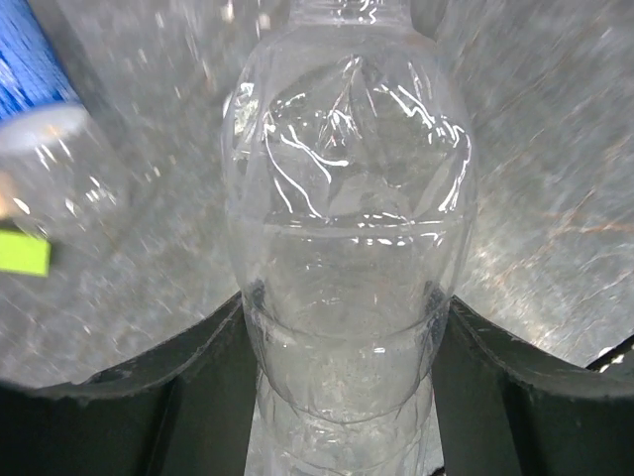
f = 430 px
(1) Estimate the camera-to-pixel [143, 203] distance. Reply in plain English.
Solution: Pixel [143, 203] sits about 30.3 centimetres away.
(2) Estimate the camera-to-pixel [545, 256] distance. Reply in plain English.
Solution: Pixel [545, 256] sits about 29.2 centimetres away.
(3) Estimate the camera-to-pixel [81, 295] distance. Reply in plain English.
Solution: Pixel [81, 295] sits about 31.0 centimetres away.
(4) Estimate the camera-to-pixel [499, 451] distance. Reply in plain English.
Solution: Pixel [499, 451] sits about 7.3 centimetres away.
